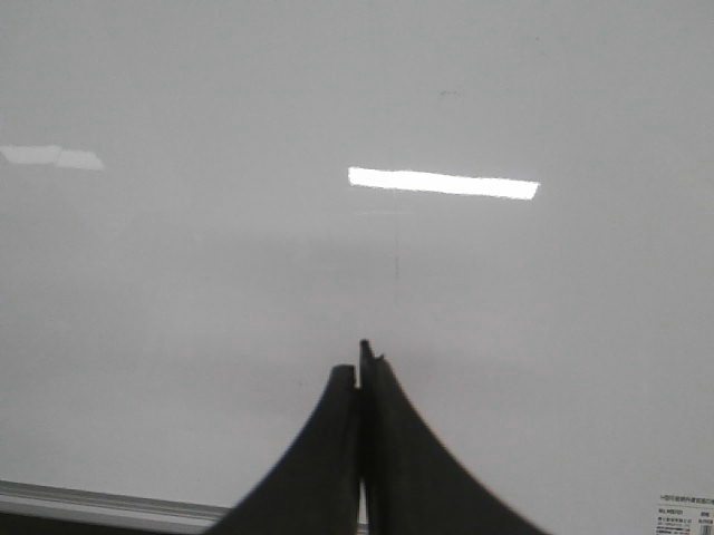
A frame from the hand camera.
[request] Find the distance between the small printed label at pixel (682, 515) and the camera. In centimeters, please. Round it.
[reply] 29 cm
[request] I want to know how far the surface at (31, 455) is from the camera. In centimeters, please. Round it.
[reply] 30 cm
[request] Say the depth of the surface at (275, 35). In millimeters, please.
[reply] 298 mm
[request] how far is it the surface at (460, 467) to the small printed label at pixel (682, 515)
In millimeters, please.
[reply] 287 mm
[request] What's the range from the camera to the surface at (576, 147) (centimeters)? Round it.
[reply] 29 cm
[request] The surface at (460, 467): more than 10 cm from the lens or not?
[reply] no
